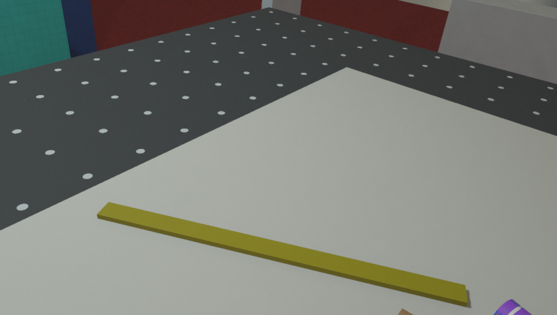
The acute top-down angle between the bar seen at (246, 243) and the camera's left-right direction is 14 degrees.
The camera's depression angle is 32 degrees.
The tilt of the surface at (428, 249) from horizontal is 0 degrees.
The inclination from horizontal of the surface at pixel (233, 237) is 0 degrees.
